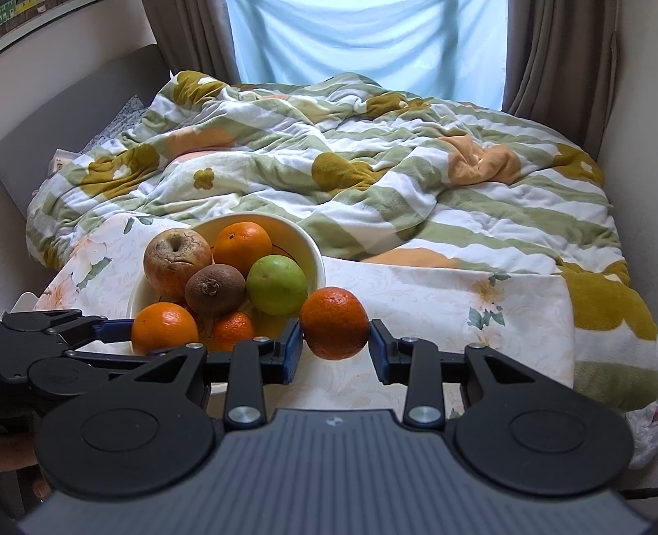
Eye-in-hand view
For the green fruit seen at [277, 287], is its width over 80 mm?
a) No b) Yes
a
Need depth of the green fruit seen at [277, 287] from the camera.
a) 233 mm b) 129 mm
a
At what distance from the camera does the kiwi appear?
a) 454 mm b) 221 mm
b
